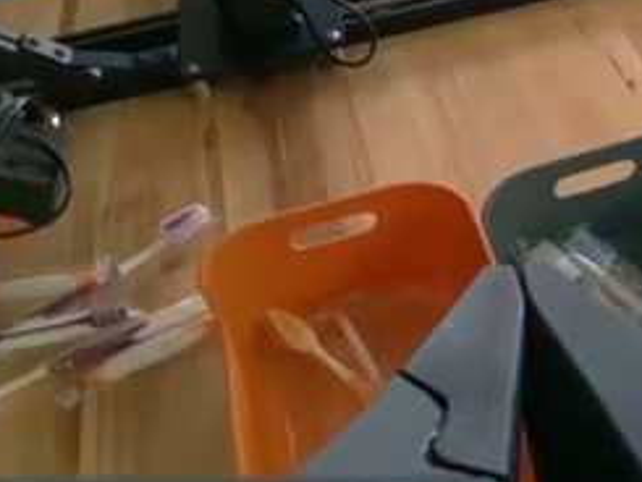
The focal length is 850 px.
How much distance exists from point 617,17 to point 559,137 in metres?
0.14

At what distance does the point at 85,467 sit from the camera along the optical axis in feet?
1.60

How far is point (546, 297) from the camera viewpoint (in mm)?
91

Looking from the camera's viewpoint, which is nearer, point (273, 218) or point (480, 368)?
point (480, 368)

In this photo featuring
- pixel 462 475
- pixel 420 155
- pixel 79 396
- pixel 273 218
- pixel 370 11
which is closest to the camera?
pixel 462 475

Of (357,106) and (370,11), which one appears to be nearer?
(357,106)

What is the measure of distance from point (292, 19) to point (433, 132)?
0.15 metres

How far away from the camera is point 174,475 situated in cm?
47.2

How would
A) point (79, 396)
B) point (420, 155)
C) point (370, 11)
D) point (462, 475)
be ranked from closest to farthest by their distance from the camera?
point (462, 475) < point (79, 396) < point (420, 155) < point (370, 11)

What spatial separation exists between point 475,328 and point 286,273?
398mm

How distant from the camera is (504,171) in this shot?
1.805ft

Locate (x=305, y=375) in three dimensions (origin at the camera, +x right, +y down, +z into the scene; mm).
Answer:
(-6, 71, 474)

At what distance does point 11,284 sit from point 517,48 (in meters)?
0.39

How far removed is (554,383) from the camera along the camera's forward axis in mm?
82

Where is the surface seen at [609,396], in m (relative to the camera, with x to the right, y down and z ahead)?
(0.024, 0.013, 0.068)

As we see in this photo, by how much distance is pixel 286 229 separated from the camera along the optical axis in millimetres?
466

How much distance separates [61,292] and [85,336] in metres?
0.05

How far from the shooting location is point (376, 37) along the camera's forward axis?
25.72 inches

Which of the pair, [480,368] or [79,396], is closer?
[480,368]

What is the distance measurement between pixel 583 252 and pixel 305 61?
298mm

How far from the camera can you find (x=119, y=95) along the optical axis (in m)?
0.68

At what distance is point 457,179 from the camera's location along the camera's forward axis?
554 mm

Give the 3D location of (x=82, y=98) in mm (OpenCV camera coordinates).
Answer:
(-179, -111, 675)
